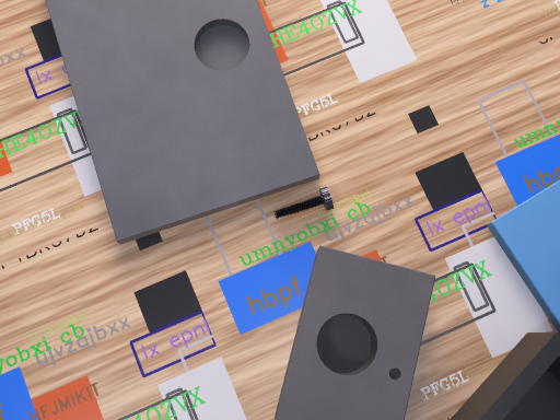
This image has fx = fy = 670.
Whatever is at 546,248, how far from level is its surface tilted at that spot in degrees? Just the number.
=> 0
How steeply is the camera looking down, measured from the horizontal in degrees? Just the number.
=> 79
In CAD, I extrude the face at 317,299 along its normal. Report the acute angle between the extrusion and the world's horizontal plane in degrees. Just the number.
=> 90
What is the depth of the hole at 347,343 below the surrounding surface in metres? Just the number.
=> 0.02
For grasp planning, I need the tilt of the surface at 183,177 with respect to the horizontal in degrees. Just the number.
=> 0
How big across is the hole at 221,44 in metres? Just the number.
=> 0.03
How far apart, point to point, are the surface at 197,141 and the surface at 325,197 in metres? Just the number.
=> 0.07
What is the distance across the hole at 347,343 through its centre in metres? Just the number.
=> 0.03
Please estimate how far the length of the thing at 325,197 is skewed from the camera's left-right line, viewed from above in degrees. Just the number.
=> 19
